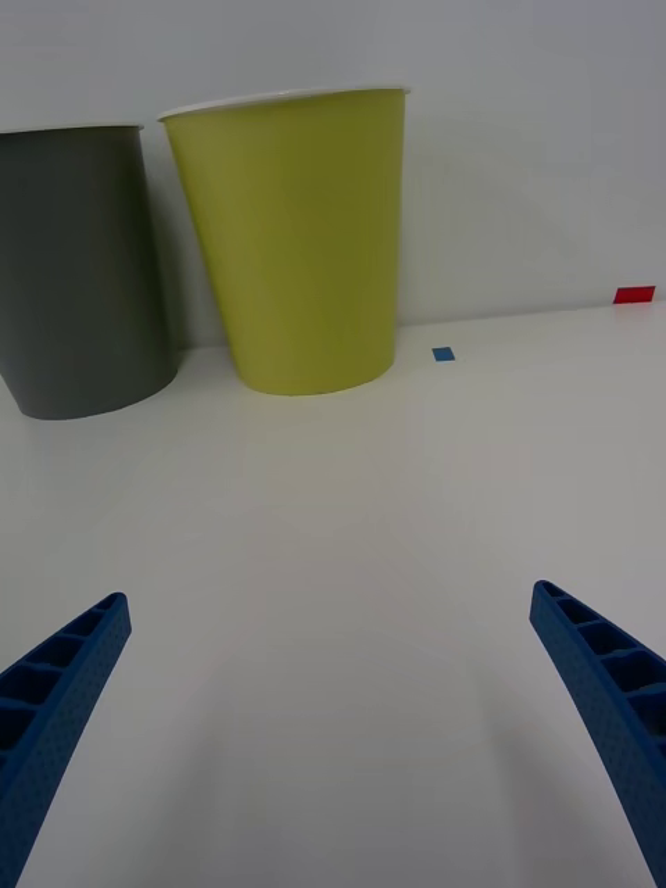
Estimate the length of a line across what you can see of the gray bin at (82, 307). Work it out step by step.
Real size ≈ 23.3 cm
Edge pixels: (71, 128), (91, 414)
Apparent size = √((91 - 71)² + (414 - 128)²) = 287 px
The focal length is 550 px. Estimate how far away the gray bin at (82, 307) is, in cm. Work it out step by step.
Distance from the camera = focal length × real size / apparent size = 550 × 23.3 / 287 = 44.7 cm
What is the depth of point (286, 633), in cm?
25.3
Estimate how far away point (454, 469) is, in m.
0.360
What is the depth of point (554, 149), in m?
0.550
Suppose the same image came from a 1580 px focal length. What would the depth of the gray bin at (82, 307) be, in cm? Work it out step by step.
Distance from the camera = focal length × real size / apparent size = 1580 × 23.3 / 287 = 128.3 cm
